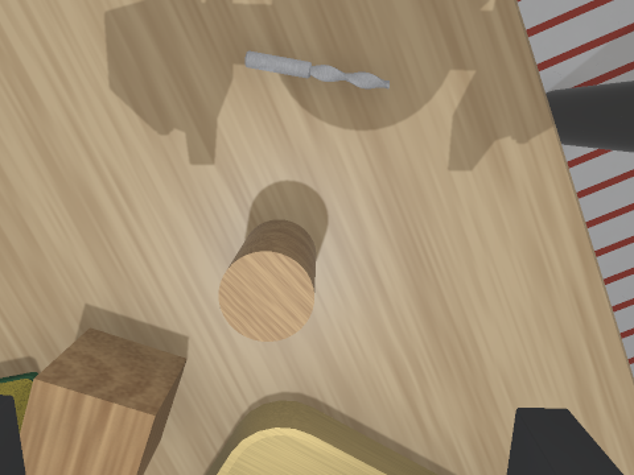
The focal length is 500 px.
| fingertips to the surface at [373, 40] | 18.5 cm. |
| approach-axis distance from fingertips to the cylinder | 9.5 cm. |
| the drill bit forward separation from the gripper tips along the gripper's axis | 15.0 cm. |
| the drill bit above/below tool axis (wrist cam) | 7.7 cm up. |
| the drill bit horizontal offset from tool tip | 0.4 cm to the right. |
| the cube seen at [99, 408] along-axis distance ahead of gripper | 10.0 cm. |
